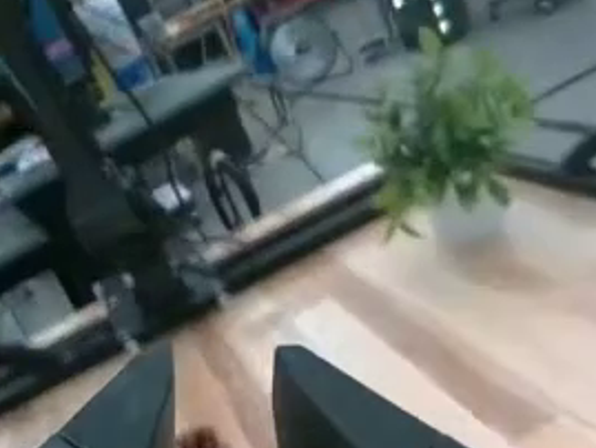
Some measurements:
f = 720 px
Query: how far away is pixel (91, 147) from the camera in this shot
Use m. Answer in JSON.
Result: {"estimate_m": 0.656}
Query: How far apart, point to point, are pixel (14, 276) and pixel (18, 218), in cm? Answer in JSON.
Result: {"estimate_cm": 19.0}
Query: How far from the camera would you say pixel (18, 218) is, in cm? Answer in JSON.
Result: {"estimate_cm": 120.3}
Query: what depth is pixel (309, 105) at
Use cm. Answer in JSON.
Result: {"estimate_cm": 466.1}
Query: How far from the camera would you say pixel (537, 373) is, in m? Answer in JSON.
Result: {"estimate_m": 0.490}
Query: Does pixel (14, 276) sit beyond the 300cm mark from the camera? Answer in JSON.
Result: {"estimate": false}
